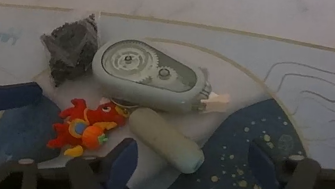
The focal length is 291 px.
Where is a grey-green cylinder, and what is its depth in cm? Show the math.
Location: (166, 138)
Edge pixels: (131, 113), (200, 166)
Size in the image = √((200 - 131)² + (166 - 113)²) = 87 px
Actual size ≈ 5.3 cm
Depth = focal length × actual size / size in the image = 291 × 5.3 / 87 = 17.7 cm
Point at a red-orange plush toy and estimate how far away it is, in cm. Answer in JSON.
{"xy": [86, 126], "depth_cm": 17.9}
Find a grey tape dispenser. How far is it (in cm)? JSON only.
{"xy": [148, 76], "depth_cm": 18.9}
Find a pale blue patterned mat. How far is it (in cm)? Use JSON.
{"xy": [6, 53], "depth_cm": 23.5}
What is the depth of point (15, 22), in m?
0.255
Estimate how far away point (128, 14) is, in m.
0.248
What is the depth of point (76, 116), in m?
0.182
